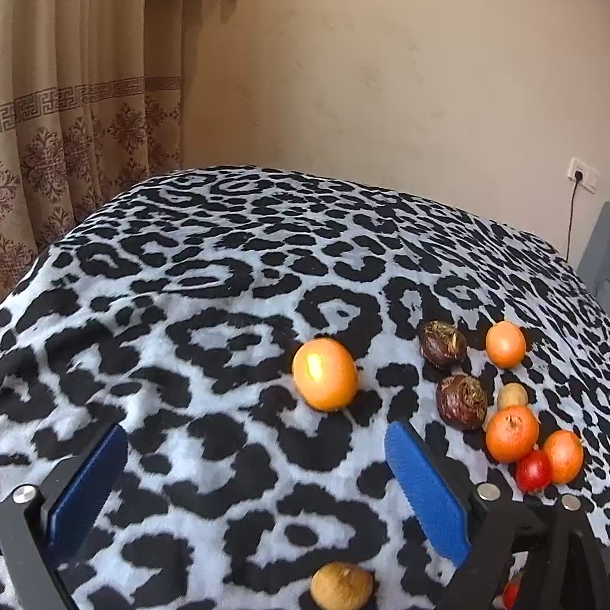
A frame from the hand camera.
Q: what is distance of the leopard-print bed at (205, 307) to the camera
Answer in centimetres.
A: Approximately 23.9 centimetres.
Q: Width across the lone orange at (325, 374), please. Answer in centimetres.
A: It's about 3.7 centimetres across.
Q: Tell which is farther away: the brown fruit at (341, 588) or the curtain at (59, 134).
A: Farther: the curtain
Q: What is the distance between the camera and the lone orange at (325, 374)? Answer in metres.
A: The lone orange at (325, 374) sits about 0.182 metres away.
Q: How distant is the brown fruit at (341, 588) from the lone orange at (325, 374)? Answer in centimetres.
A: About 11.4 centimetres, straight-line.
